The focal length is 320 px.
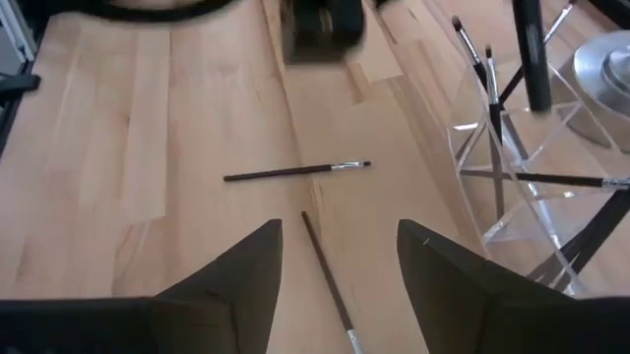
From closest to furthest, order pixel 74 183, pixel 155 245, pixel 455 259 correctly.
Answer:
pixel 455 259 < pixel 155 245 < pixel 74 183

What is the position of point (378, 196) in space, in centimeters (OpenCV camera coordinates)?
(6.0, 1.5, 28.8)

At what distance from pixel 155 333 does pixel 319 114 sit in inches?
12.62

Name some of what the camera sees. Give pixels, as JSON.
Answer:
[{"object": "box", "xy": [521, 168]}]

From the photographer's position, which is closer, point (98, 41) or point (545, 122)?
point (545, 122)

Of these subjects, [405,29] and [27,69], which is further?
[27,69]

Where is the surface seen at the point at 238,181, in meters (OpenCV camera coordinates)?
(-0.072, 0.002, 0.311)

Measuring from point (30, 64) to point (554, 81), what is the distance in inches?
25.73

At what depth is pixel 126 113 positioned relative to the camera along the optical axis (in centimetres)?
37.5

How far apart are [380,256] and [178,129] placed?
0.253 metres

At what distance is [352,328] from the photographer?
0.777 feet

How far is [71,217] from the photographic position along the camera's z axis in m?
0.311

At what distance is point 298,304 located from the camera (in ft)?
0.819

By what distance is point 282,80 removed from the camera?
1.233 ft

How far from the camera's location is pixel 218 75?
391 mm

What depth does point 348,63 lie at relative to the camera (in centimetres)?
37.8

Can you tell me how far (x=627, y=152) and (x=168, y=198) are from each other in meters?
0.421

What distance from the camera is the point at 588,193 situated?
26.8 cm
